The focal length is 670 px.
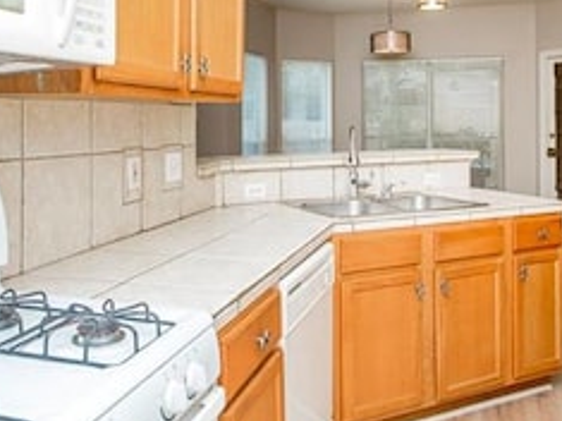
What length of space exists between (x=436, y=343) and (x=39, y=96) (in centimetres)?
187

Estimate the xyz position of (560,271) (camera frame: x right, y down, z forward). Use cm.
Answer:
(123, 25, 314)

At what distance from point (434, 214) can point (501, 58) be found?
538cm

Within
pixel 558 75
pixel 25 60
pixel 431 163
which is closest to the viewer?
pixel 25 60

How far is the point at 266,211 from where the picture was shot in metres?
2.72

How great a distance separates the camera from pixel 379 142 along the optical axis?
7958 mm

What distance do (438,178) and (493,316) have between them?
87 centimetres

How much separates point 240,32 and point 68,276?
1.08m

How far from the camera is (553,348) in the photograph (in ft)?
10.3

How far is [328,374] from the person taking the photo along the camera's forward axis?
7.65 feet

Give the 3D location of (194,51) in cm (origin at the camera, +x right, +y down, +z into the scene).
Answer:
(-25, -47, 187)

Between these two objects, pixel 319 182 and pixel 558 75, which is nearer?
pixel 319 182

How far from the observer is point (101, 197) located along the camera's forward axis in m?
1.90

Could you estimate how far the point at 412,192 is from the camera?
11.1 ft

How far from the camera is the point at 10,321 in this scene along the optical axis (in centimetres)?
118

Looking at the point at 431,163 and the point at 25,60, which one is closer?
the point at 25,60

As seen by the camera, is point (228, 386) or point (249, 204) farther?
point (249, 204)

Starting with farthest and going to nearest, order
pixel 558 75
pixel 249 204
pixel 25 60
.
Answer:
pixel 558 75 > pixel 249 204 > pixel 25 60

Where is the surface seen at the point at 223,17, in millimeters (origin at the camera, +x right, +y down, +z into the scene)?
(-190, -629, 2090)

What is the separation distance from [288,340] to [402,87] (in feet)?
21.0

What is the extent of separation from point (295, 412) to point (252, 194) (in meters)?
1.23

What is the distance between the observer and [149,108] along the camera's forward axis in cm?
218

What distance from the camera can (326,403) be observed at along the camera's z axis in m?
2.32
